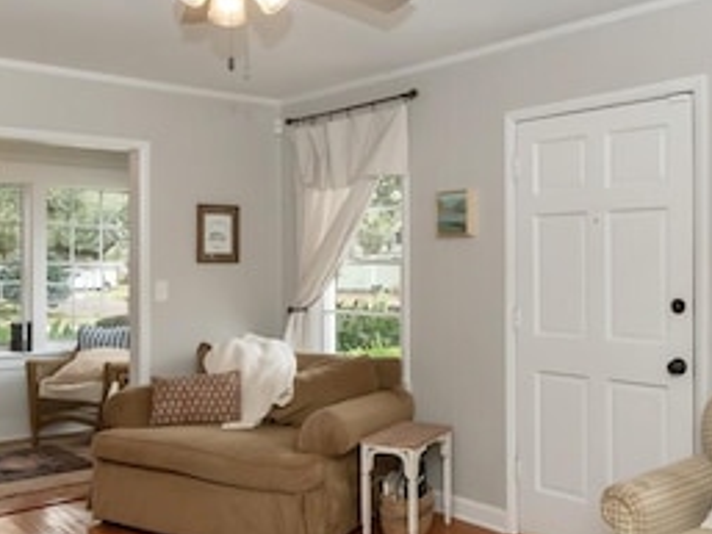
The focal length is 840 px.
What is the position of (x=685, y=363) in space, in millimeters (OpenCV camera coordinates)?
(1360, 404, 3382)

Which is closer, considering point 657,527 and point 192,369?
point 657,527

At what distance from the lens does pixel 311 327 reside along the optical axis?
5.28 meters

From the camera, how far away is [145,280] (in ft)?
16.4

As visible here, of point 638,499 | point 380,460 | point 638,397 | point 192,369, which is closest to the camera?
point 638,499

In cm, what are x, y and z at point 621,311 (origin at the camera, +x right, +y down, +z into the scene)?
(117, 20, 363)

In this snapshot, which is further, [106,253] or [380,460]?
[106,253]

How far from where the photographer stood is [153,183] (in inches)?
199

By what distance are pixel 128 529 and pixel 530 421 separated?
2.09 m

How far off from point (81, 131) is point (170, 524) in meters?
2.21

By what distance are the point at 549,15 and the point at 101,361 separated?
13.7 ft

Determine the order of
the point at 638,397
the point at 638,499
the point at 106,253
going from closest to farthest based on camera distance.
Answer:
1. the point at 638,499
2. the point at 638,397
3. the point at 106,253

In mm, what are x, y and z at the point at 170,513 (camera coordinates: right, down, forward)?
(-893, 1199, 4013)

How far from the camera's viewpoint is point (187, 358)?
516 centimetres

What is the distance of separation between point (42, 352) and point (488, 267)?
4058 mm

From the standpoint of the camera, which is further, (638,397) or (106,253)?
(106,253)

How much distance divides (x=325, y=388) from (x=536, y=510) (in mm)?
1211

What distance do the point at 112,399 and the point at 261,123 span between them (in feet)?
6.65

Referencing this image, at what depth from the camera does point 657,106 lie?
350 centimetres

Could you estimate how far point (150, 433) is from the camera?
4.17m

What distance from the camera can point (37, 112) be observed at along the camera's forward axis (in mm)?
4641

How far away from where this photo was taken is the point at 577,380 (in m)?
3.80

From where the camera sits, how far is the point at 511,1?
352cm
